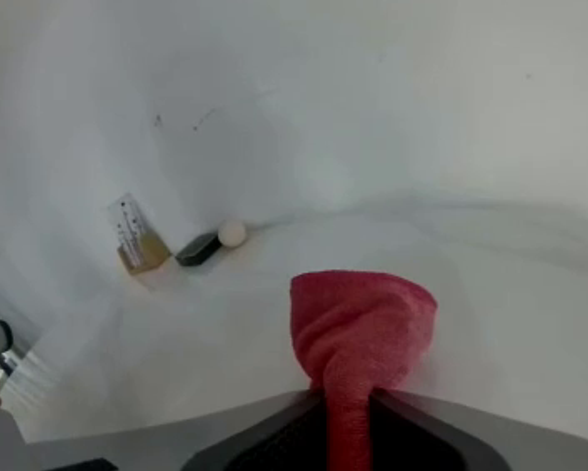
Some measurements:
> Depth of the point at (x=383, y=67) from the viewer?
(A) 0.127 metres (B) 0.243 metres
B
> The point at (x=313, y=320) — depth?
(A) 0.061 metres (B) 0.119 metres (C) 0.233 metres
B
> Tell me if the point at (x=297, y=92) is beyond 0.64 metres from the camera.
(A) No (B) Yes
A
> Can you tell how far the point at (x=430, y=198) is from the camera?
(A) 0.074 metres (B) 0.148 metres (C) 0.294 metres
C
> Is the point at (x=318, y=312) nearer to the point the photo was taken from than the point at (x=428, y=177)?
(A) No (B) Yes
B
